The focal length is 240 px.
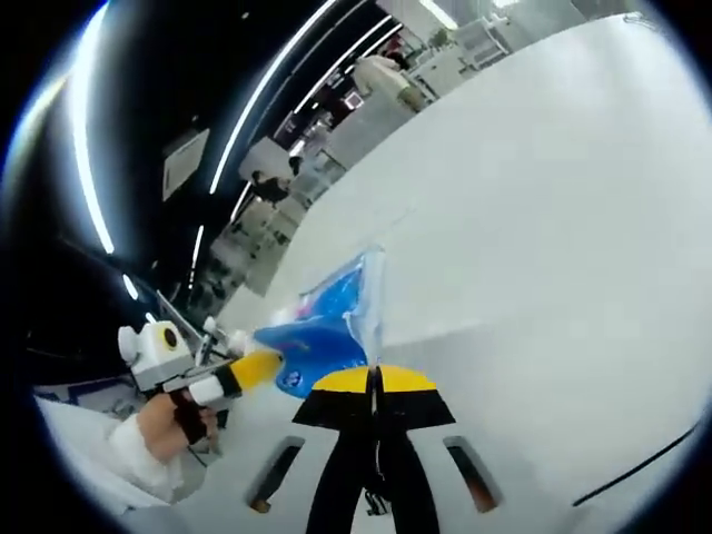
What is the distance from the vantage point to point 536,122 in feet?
0.801

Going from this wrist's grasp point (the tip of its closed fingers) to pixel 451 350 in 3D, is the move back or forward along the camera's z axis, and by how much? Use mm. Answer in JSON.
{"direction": "forward", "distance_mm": 65}

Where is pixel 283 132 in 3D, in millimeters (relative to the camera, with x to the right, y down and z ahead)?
(-1380, -2063, 3216)

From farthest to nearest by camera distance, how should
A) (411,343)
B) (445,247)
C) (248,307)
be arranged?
(248,307)
(445,247)
(411,343)

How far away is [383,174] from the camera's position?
61.6cm

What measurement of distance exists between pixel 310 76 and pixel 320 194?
11.562 feet

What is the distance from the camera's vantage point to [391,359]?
0.240 metres

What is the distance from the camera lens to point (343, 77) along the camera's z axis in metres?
2.587

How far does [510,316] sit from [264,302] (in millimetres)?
880

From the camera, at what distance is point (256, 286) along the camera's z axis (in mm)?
4336

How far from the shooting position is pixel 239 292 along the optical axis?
2058 millimetres

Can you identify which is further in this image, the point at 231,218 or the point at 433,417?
the point at 231,218

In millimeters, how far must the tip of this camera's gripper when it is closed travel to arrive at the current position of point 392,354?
126

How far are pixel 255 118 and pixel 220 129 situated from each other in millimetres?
1135

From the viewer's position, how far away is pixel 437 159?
42.1 cm

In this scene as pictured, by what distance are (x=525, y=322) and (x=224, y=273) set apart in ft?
18.216

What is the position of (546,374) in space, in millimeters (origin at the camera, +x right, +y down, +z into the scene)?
(125, 80, 115)

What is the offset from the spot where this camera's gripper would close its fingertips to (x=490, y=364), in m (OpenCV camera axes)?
(0.086, 0.028, 0.029)

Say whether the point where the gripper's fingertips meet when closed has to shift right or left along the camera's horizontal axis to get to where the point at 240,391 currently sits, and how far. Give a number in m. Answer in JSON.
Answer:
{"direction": "left", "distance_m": 0.125}

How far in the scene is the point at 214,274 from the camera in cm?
445.9

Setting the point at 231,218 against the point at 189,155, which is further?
the point at 231,218

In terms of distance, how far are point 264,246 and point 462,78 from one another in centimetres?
485.9

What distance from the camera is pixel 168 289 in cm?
384.9

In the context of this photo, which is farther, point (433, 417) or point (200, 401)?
point (200, 401)

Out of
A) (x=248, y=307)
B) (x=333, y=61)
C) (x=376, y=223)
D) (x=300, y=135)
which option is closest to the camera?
(x=376, y=223)

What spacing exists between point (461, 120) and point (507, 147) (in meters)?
0.228

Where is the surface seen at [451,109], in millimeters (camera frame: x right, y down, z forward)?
(231, -423, 531)
